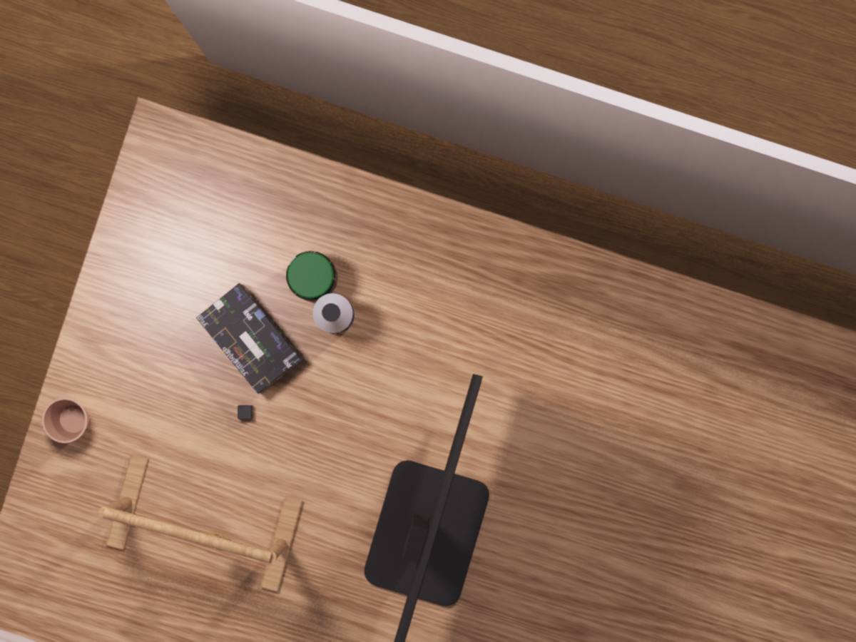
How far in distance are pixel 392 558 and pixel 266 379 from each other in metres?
0.373

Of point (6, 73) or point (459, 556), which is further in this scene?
point (6, 73)

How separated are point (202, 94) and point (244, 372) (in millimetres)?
1001

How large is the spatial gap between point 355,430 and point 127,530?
0.422 meters

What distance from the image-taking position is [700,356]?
11.337 ft

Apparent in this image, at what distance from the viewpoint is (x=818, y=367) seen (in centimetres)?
345.5

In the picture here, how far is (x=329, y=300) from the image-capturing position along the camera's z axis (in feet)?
10.870

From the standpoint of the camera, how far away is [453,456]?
2.998 meters

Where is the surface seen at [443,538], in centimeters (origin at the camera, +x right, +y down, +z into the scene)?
(2.6, 36.9, 343.9)

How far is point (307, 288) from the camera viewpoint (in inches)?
131.86

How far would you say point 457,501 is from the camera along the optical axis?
3440mm

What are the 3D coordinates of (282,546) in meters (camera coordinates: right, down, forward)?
(-0.240, 0.373, 3.353)

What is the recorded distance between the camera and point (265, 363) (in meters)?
3.396

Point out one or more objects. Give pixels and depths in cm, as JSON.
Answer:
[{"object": "cube", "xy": [245, 411], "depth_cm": 343.0}, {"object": "jar", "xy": [311, 275], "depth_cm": 335.0}]

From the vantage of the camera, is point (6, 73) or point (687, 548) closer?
point (687, 548)

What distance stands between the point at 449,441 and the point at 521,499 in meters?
0.159

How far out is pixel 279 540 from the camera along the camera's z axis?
340.9 cm
